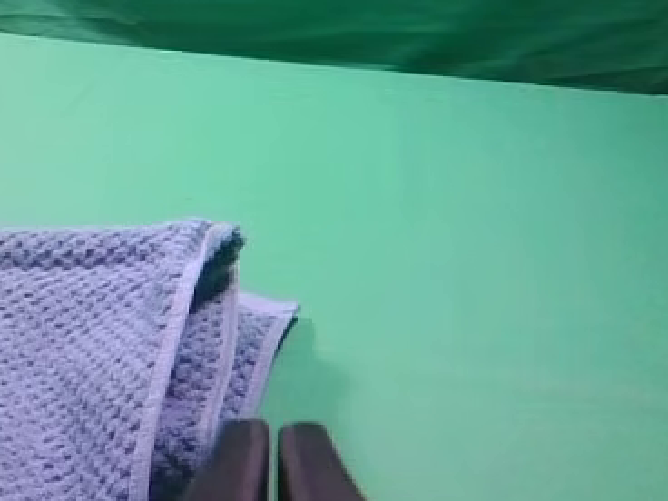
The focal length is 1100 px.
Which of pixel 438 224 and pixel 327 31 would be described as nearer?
pixel 438 224

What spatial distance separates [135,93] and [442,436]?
38.0 cm

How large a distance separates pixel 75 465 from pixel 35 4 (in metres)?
0.564

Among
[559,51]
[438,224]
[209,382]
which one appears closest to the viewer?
[209,382]

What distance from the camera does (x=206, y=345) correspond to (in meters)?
0.454

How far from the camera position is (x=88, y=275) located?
479mm

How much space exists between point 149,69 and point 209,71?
0.139ft

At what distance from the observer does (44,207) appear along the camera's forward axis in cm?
60.3

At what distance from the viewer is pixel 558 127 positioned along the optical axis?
0.724m

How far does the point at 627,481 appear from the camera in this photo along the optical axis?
1.465 ft

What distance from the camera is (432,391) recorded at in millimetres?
484

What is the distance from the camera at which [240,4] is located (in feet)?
2.732

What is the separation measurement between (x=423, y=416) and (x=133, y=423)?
0.149 m

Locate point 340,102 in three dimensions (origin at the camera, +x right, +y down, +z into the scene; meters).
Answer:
(0.004, -0.099, 0.742)

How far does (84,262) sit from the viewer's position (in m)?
0.485

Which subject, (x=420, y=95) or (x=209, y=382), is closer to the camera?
(x=209, y=382)

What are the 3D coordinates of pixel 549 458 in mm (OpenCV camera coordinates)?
(87, 84, 453)

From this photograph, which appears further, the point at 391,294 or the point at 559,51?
the point at 559,51

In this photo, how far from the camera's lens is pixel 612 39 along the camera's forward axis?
0.809 meters

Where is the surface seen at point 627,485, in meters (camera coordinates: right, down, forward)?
(0.115, 0.093, 0.444)

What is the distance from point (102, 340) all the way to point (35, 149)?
26.5 cm

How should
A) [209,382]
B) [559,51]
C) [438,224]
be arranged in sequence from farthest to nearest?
1. [559,51]
2. [438,224]
3. [209,382]

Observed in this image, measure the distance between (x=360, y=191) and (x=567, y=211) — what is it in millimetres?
115
